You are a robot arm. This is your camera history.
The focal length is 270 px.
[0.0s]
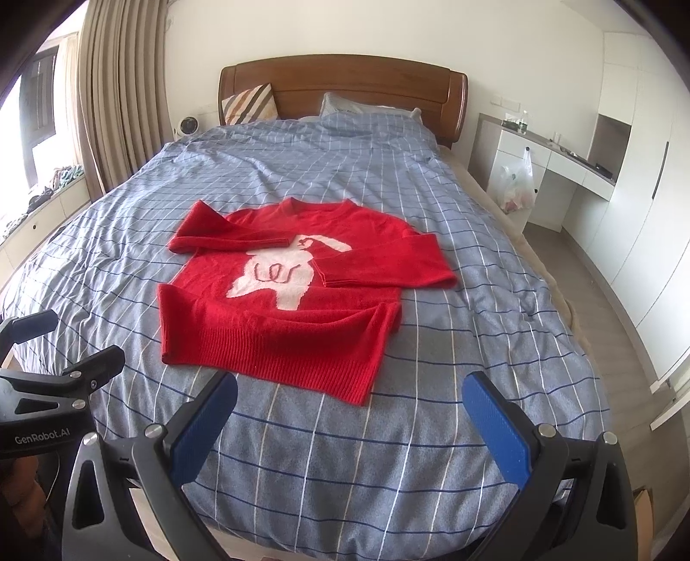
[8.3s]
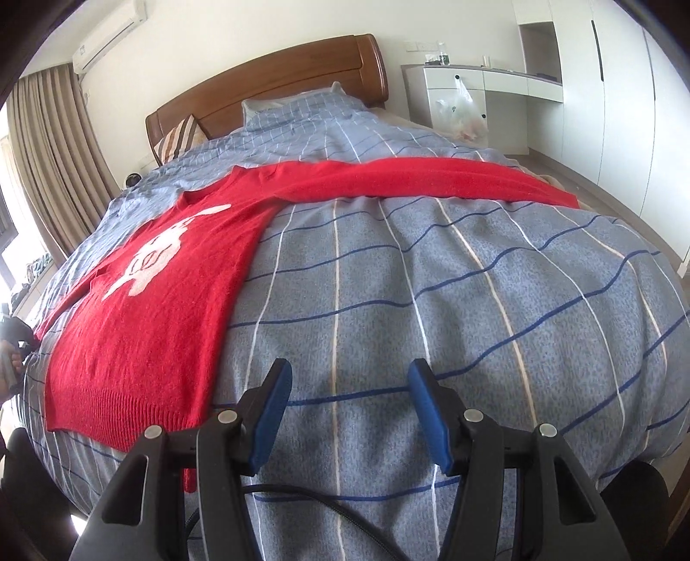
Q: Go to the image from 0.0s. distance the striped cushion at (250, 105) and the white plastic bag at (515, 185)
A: Approximately 72.5 inches.
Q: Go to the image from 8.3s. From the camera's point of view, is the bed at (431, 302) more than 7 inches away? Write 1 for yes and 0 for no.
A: 0
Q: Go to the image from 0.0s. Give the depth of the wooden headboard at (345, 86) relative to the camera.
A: 54.2 inches, roughly.
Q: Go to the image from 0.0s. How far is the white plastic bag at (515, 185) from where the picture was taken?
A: It's roughly 51.4 inches from the lens.
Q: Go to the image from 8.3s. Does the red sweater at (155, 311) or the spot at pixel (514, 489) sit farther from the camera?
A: I'd go with the red sweater at (155, 311).
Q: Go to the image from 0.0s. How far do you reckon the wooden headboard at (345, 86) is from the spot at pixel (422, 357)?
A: Just about 72.1 inches.
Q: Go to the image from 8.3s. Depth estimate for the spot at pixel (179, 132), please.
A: Estimated at 52.6 inches.
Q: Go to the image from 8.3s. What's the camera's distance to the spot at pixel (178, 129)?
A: Roughly 52.2 inches from the viewpoint.
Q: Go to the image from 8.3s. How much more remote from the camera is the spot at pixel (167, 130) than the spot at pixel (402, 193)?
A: About 44.1 inches.
